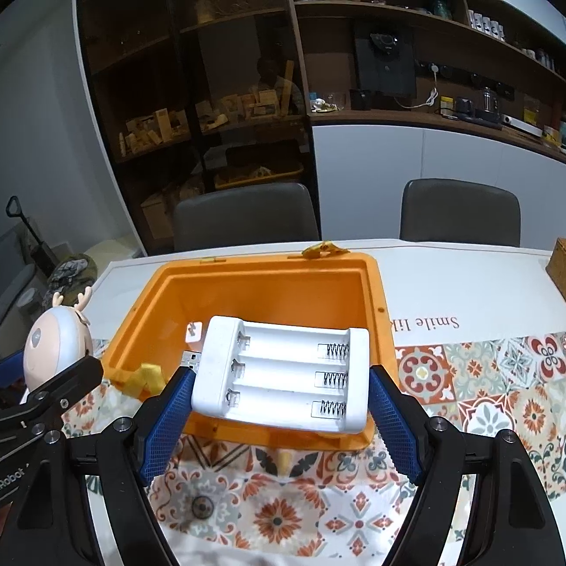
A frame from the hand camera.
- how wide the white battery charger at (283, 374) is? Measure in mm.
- 45 millimeters
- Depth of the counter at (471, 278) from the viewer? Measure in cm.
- 45.4 centimeters
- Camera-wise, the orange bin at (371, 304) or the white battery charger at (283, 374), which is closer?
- The white battery charger
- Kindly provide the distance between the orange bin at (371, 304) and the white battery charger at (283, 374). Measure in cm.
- 17.5 centimeters
